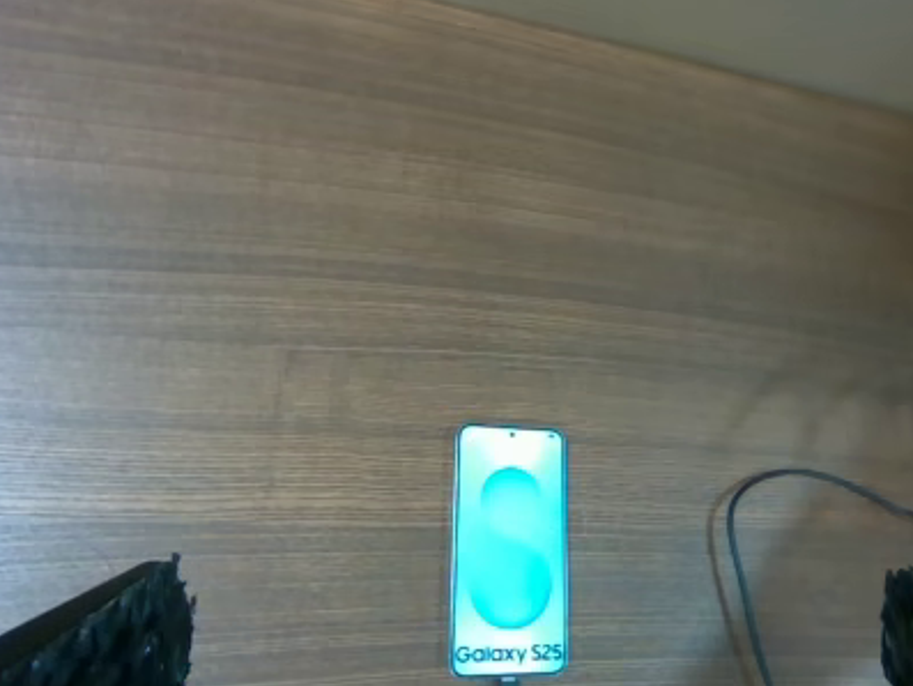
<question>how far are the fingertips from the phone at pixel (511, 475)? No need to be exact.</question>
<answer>around 15 inches</answer>
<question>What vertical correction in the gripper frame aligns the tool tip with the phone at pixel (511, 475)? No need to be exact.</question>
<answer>down: 8 inches</answer>
